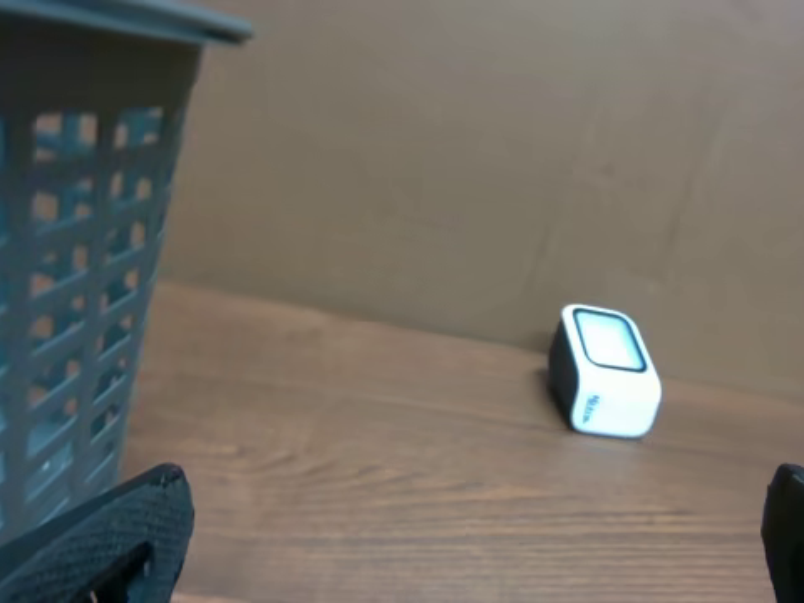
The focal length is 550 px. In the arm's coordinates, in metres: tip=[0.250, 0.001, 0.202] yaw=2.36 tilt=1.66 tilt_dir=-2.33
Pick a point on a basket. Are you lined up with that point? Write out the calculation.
Basket: pixel (61, 76)
Spot straight below the gripper: below the image
Error right in the image ≈ -0.127 m
Error up in the image ≈ 0.084 m
Image right, in the arm's axes = (cos(yaw), sin(yaw)) = (cos(2.36), sin(2.36)) = (-0.710, 0.704)
Image up, in the arm's axes = (-sin(yaw), cos(yaw)) = (-0.704, -0.710)
Move = error right · image right + error up · image up = -0.127 · (-0.710, 0.704) + 0.084 · (-0.704, -0.710) = (0.031, -0.149) m
New position = tip + move = (0.250, 0.001) + (0.031, -0.149) = (0.281, -0.148) m
Distance to move = √(0.031² + (-0.149)²) = 0.152 m
Lined up (within 0.02 m)? 0.152 ≥ 0.02, so no
